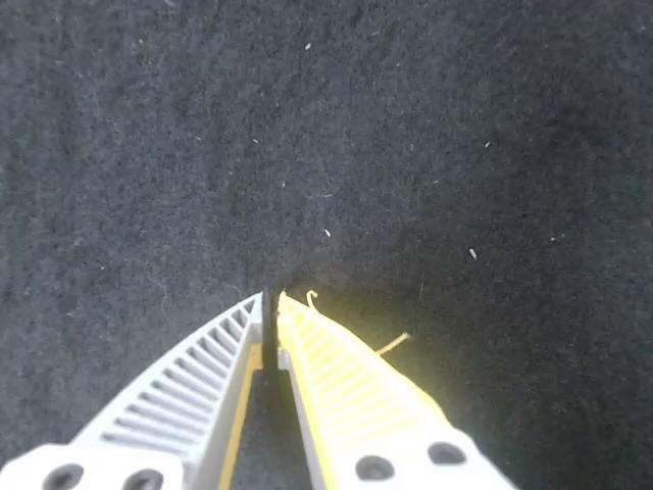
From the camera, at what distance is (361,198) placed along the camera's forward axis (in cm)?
13.2

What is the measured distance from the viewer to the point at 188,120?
13.3 cm

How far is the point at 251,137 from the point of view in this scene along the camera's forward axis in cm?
13.3

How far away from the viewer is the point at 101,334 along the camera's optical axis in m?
0.13

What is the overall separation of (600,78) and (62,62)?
15.5 centimetres

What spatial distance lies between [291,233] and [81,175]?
0.06 m

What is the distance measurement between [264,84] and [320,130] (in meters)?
0.02

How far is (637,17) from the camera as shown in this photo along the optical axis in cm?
13.6

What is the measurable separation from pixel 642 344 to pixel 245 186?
121 mm

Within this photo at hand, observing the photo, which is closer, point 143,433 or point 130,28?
point 143,433

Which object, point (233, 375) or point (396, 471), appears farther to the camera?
point (233, 375)

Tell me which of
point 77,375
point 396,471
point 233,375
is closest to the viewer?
point 396,471

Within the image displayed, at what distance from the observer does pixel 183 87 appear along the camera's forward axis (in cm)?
13.4

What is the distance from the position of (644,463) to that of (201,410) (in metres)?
0.12

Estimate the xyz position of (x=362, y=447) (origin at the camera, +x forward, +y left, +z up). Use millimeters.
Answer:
(75, -8, -34)

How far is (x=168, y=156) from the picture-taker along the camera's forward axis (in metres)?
0.13

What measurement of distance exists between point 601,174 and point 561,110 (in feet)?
0.07

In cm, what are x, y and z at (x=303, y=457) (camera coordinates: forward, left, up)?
(12.9, 0.3, -6.1)

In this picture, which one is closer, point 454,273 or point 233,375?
point 233,375

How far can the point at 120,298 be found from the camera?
0.429ft

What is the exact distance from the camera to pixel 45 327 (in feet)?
0.43

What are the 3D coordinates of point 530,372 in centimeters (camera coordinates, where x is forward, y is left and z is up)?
(13.0, -6.0, -3.7)

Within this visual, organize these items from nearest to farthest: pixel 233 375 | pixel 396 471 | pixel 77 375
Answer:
pixel 396 471
pixel 233 375
pixel 77 375
